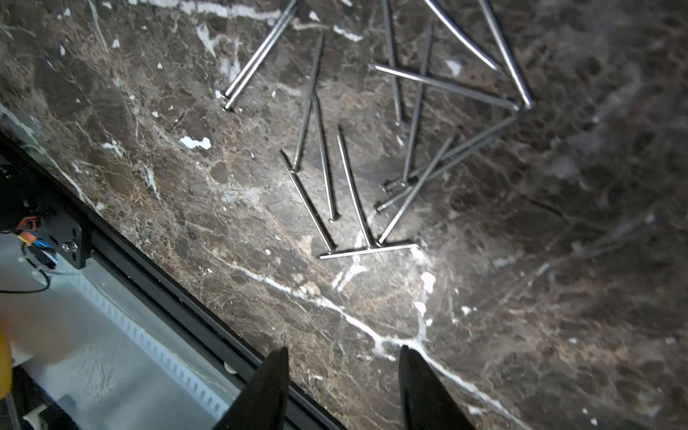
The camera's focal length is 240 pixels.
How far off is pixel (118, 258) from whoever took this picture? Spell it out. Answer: twenty-six centimetres
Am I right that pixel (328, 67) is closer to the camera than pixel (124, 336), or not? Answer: yes
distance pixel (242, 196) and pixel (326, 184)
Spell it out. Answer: seven centimetres
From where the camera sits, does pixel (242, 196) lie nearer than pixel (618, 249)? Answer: no
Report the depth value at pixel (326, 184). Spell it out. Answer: sixteen centimetres
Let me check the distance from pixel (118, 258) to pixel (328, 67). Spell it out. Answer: twenty-nine centimetres
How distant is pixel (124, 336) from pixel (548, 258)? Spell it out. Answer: forty-four centimetres
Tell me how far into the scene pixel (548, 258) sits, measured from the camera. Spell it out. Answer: thirteen centimetres
